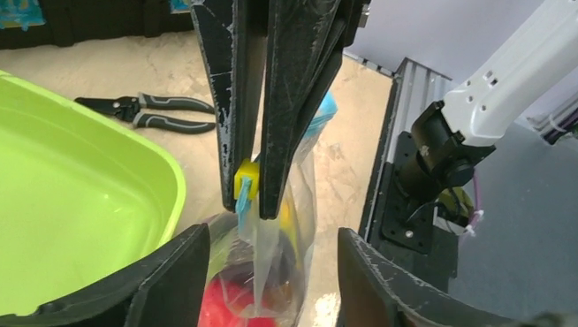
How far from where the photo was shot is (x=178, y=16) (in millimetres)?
566

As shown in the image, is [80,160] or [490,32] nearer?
[80,160]

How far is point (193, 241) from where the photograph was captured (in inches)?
4.85

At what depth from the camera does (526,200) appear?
60.4 cm

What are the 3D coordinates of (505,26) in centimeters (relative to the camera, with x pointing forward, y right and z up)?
(63.2, 36.2, 22.7)

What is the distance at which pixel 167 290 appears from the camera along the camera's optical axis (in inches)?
3.80

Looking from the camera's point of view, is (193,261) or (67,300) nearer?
(67,300)

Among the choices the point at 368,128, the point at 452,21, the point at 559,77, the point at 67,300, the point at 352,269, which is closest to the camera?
the point at 67,300

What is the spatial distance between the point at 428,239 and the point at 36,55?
1.897 ft

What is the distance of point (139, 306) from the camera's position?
0.258 feet

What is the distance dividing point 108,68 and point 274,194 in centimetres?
48.9

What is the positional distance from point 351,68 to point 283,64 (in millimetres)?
596

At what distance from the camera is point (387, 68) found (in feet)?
2.500

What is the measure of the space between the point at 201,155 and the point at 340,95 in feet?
0.865

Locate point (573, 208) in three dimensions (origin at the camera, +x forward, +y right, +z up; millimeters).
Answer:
(624, 473, -74)

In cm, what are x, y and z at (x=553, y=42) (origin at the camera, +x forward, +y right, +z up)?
(32.7, 22.9, 10.4)

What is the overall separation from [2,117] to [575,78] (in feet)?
2.775

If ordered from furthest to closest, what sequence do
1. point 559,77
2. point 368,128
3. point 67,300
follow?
point 368,128 > point 559,77 > point 67,300

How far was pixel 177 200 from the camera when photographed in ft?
1.187

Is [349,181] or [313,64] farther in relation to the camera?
[349,181]

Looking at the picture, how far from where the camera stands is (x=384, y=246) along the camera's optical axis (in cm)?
48.6

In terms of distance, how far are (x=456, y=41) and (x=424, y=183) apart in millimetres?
331

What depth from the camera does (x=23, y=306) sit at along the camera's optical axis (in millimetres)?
345
